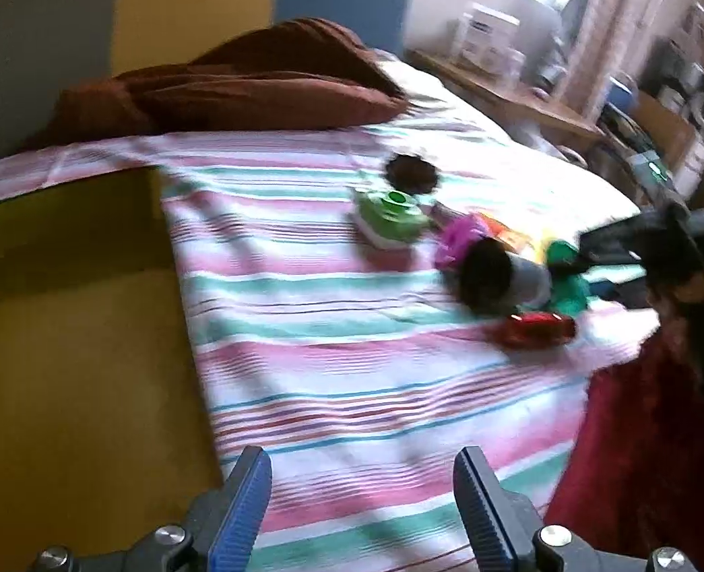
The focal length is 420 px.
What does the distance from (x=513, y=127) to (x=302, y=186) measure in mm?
974

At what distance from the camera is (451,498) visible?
19.5 centimetres

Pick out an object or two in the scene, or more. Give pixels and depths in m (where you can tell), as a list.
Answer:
- pillow [248, 82]: 0.481 m
- square tin [1, 385]
- striped bedspread [343, 385]: 0.239 m

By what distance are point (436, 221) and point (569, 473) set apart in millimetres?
273

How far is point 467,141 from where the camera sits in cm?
66.1

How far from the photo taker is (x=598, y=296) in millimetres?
342

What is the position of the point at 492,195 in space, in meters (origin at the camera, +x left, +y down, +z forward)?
(-0.181, -0.122, 0.514)

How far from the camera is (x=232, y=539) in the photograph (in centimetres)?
7.7

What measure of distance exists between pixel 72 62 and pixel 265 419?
0.982 meters

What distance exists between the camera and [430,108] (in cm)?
73.1

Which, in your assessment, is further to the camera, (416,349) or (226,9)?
(226,9)

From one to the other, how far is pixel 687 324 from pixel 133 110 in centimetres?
61.0

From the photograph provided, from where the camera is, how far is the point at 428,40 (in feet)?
4.311

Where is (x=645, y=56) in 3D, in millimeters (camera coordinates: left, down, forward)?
(-1578, -1352, 1606)

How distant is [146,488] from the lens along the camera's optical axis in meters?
0.169

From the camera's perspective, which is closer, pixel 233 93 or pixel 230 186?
pixel 230 186

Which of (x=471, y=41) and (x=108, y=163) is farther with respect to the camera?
(x=471, y=41)

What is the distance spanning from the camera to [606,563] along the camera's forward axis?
0.061m
